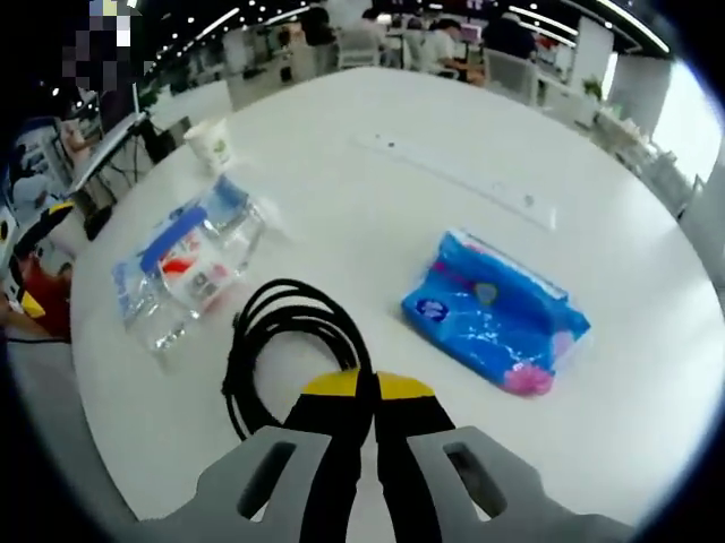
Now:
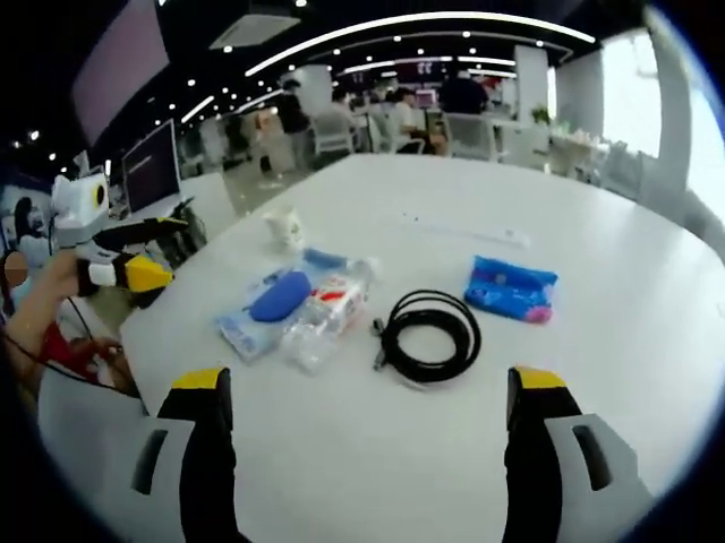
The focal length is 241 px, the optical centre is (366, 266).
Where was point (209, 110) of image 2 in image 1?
[234, 21]
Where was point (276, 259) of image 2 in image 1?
[202, 182]
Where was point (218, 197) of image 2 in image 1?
[218, 105]
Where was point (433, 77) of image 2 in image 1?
[482, 14]
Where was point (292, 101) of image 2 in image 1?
[320, 14]
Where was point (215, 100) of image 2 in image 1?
[241, 11]
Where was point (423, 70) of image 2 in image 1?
[472, 5]
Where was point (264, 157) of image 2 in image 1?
[285, 68]
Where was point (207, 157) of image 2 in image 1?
[228, 67]
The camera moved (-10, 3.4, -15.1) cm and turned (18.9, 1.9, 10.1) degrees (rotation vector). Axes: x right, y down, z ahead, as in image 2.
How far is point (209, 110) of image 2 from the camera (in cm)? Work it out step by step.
Same point in image 1: (234, 21)
Lens distortion: too large to triangulate
Depth ≈ 359.6 cm
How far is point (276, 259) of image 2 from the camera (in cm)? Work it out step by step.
Same point in image 1: (202, 182)
Lens distortion: too large to triangulate
Depth ≈ 44.4 cm
